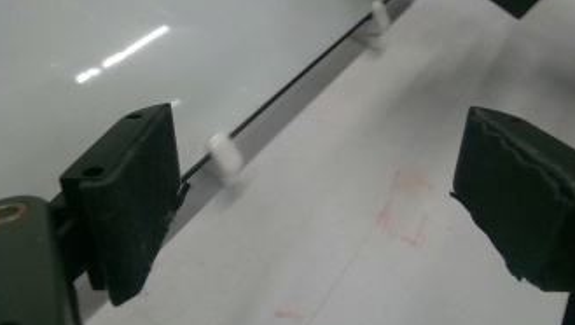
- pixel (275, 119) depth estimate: 247 mm.
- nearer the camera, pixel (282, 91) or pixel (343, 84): Pixel (282, 91).
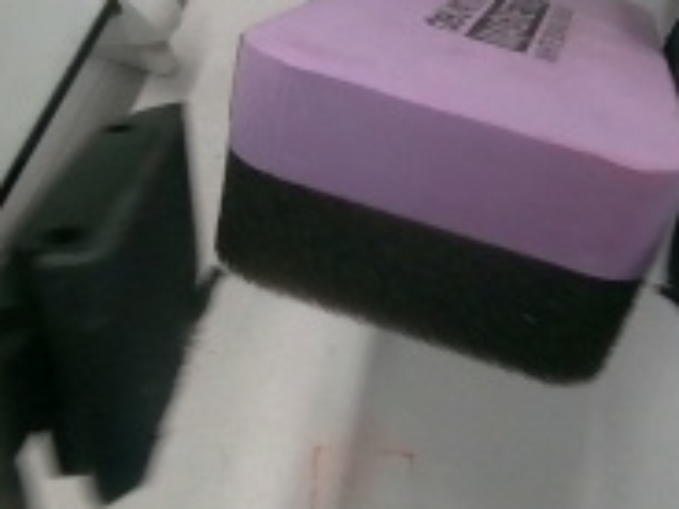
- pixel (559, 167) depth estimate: 78 mm.
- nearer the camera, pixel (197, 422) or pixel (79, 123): Pixel (197, 422).
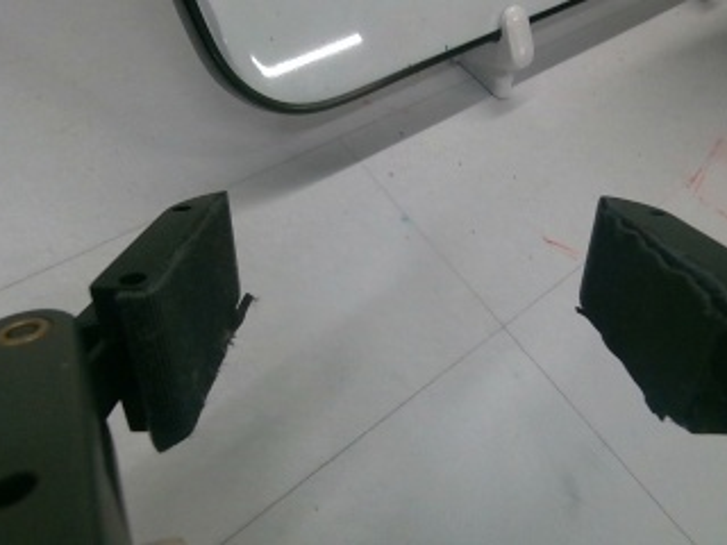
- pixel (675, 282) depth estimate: 78 mm.
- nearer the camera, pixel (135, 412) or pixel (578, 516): Pixel (135, 412).
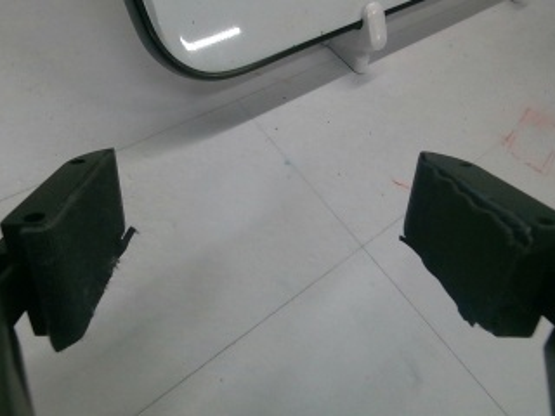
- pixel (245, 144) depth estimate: 177 mm.
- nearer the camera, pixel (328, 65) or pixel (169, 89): Pixel (169, 89).
